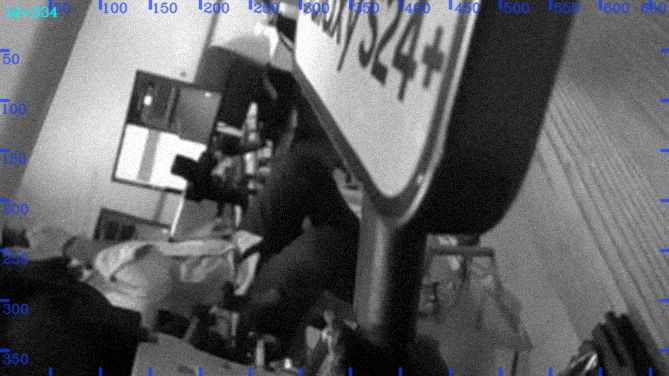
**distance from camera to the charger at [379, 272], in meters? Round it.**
0.08 metres

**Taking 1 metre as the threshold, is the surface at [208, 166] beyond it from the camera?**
Yes

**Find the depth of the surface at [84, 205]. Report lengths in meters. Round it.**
3.53 metres

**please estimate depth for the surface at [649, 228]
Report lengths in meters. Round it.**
0.52 metres

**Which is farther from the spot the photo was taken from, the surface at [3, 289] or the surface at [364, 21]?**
The surface at [3, 289]

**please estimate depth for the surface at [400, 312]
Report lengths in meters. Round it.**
0.08 metres

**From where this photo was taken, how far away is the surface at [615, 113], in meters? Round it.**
0.59 metres

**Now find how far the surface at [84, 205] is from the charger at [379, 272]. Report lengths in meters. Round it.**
3.67 metres

